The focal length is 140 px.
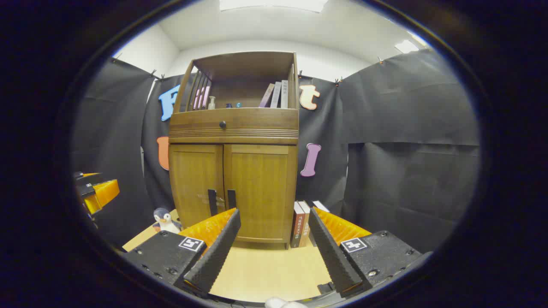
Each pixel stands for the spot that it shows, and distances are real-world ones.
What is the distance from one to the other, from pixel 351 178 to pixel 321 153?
1.201 feet

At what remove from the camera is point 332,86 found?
1147mm

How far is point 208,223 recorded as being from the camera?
0.10 m

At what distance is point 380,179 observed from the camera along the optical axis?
2.233 ft

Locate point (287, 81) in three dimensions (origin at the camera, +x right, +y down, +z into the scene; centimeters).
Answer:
(7.8, -53.7, 72.4)

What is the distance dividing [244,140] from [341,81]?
4.317 ft

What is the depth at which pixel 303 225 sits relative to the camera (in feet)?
1.83

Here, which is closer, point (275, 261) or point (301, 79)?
point (275, 261)

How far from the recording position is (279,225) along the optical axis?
52.8 centimetres

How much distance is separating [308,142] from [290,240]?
2.785 ft

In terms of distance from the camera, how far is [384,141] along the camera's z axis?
0.66 meters

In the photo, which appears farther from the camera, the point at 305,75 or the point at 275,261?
the point at 305,75

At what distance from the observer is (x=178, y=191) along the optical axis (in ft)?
1.61

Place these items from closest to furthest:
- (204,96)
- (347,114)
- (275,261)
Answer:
(275,261) < (204,96) < (347,114)

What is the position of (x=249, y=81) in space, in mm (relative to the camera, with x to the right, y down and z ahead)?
(-191, -638, 863)

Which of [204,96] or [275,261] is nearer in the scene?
[275,261]

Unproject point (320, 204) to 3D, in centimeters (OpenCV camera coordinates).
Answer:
(23.0, 27.2, 62.7)

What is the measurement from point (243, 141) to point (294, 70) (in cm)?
48.3

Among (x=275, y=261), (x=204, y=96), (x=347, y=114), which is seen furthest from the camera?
(x=347, y=114)

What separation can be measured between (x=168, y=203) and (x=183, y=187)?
29.27 inches

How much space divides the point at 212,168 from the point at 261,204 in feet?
0.82

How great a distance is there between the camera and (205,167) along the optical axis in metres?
0.49

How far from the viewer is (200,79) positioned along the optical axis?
2.068 ft
